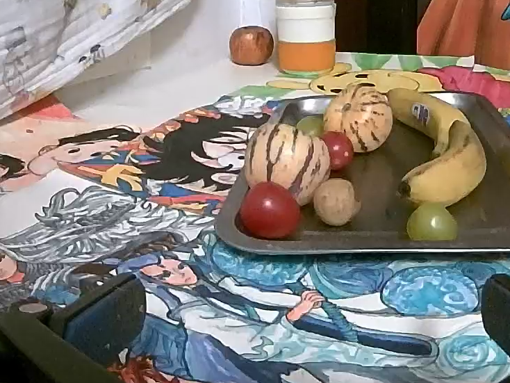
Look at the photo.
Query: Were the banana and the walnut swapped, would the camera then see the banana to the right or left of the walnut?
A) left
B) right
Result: A
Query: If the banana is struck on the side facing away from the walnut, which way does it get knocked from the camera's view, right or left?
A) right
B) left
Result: B
